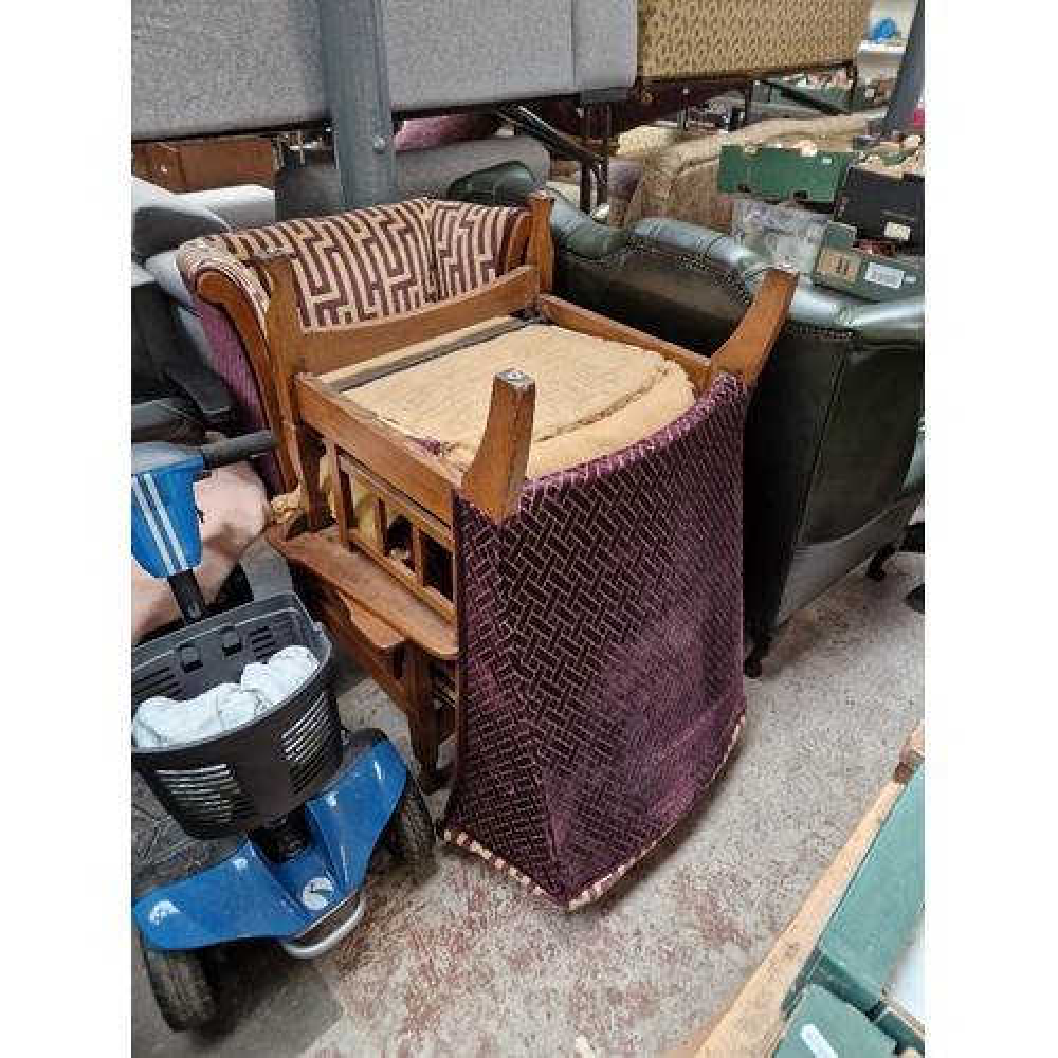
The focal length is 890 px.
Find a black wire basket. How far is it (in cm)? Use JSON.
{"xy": [254, 745], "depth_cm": 118.7}
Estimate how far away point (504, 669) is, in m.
1.383
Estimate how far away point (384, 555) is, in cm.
163.2
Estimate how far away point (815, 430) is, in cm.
162.3
